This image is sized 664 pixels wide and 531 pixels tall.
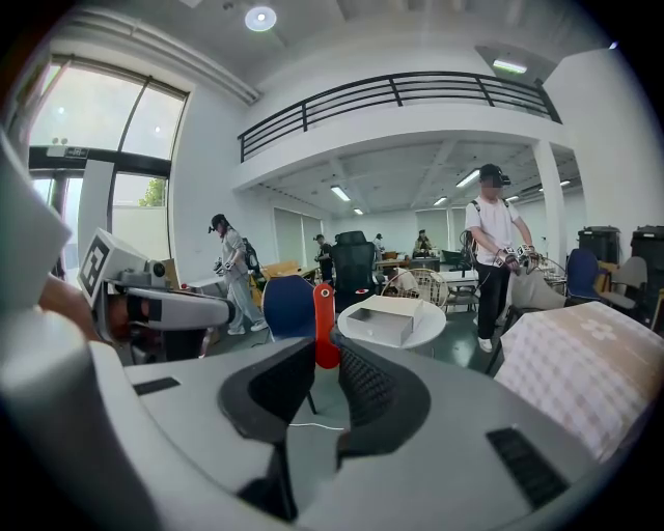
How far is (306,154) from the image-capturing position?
2.015m

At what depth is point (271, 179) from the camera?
3.156 m

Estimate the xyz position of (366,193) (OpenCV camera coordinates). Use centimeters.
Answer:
(109.6, -215.3, 453.7)

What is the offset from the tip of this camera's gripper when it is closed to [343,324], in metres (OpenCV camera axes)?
(0.064, 0.224, 0.574)

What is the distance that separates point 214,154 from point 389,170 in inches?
139.53

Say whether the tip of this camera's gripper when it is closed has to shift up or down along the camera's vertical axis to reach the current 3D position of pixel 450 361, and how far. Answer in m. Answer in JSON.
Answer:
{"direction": "down", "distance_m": 0.794}

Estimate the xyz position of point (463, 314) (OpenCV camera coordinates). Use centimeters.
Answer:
(178.2, 69.9, 169.0)

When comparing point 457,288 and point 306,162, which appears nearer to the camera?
point 457,288

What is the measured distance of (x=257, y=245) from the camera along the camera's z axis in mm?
3325

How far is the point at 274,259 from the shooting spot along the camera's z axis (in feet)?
12.541

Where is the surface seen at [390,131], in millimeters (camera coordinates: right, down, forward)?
(753, -1675, 1569)

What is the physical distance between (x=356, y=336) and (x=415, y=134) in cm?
233.7

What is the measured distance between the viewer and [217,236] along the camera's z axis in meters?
2.411

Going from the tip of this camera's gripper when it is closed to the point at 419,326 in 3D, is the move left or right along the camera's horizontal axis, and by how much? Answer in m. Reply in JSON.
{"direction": "right", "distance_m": 0.356}

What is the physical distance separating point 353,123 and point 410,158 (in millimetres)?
1530

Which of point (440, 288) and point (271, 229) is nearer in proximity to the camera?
point (440, 288)

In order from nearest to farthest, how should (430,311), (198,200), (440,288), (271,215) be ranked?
1. (430,311)
2. (440,288)
3. (198,200)
4. (271,215)

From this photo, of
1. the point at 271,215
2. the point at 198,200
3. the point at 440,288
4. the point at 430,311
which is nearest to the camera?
the point at 430,311

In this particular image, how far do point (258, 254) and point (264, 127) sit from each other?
2709 millimetres

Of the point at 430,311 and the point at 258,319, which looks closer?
the point at 430,311

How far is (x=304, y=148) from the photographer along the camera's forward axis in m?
2.008

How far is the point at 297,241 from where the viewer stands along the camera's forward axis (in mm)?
4865

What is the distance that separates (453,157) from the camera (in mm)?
2278

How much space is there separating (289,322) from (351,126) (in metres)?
2.447

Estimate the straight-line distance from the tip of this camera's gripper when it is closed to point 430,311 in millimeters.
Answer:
741

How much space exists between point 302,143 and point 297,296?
222.0 centimetres

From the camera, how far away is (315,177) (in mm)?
3345
